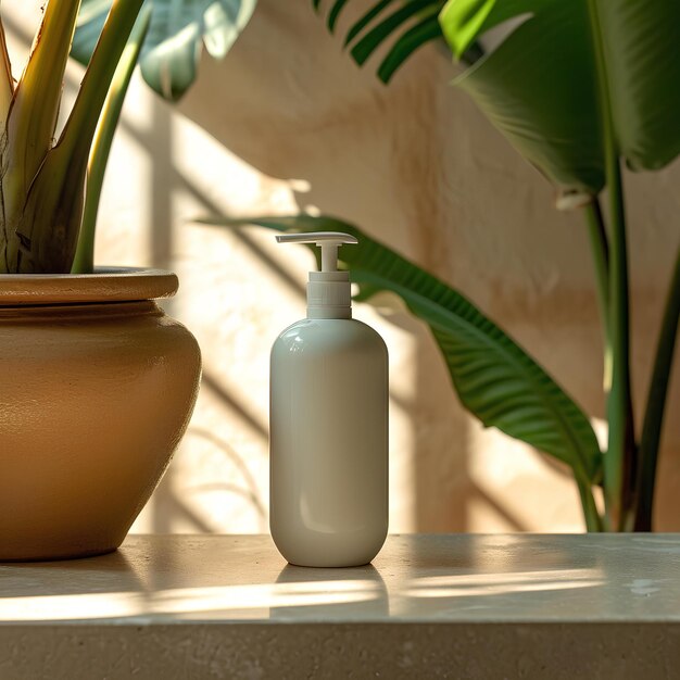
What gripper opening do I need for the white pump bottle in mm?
Around 63 millimetres, I'd say.
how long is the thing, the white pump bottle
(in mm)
It measures roughly 183 millimetres.
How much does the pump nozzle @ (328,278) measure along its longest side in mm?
I'd guess 49 millimetres.
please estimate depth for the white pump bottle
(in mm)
It's about 895 millimetres away.
